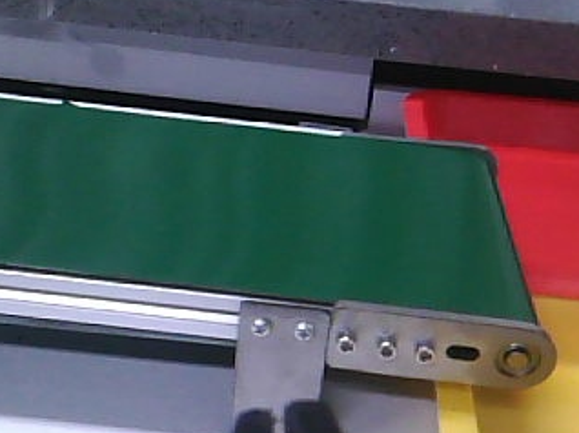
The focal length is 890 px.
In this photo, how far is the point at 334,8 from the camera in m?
0.586

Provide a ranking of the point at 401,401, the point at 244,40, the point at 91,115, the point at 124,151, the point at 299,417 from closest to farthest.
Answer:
the point at 299,417 < the point at 401,401 < the point at 124,151 < the point at 91,115 < the point at 244,40

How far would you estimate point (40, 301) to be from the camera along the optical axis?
0.326 meters

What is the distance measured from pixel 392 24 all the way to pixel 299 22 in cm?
6.1

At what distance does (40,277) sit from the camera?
322mm

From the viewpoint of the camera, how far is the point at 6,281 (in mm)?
324

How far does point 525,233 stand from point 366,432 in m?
0.204

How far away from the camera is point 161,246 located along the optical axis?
0.345 meters

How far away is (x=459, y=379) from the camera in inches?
12.85

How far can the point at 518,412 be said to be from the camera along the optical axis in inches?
14.99

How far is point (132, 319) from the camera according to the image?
32.8 cm

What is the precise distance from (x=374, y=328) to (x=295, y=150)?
0.138 metres

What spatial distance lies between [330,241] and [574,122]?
1.046 ft

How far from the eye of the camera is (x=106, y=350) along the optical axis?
39.9 centimetres

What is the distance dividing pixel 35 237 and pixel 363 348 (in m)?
0.132

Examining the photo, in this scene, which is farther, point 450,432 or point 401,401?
point 401,401

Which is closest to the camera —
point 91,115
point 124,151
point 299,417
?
point 299,417

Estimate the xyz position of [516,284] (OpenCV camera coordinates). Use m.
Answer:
(0.086, 0.026, 0.343)

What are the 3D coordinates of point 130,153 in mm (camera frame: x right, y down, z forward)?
(-74, -29, 414)

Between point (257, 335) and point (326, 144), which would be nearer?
point (257, 335)

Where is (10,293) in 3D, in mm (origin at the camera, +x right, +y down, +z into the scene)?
(-102, 28, 326)

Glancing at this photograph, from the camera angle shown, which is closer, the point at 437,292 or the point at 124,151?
the point at 437,292
